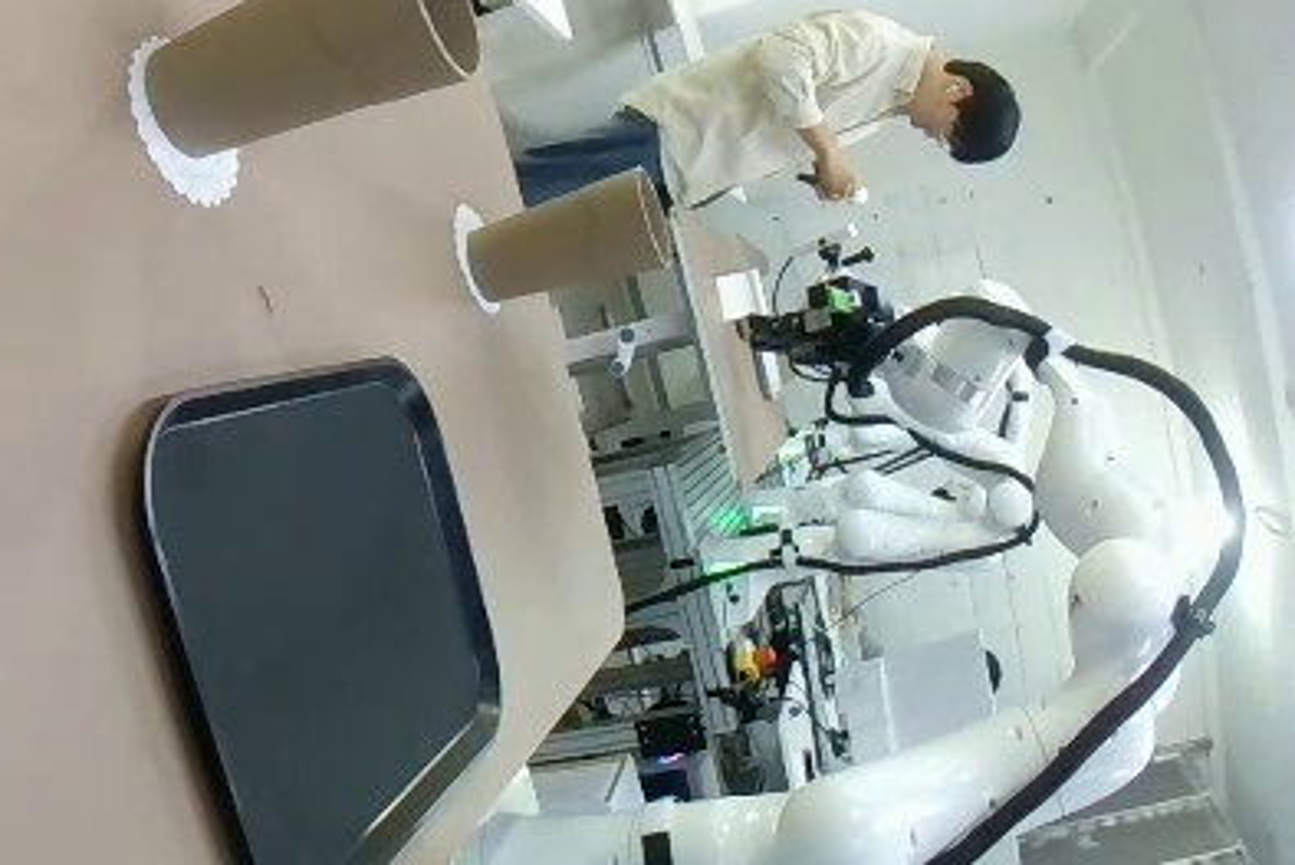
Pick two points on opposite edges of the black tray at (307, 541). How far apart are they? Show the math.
Real span ≈ 26.3 cm
Opposite edges: (264, 381), (387, 859)
Span in pixels = √((387 - 264)² + (859 - 381)²) = 494 px
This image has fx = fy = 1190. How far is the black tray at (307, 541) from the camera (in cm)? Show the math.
Distance = focal length · real span / span in pixels = 1190 · 26.3 / 494 = 63.4 cm
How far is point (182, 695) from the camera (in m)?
0.511
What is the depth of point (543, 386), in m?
1.099
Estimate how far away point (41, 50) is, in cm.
48.6
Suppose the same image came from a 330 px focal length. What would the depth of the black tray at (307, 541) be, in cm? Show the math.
Distance = focal length · real span / span in pixels = 330 · 26.3 / 494 = 17.6 cm
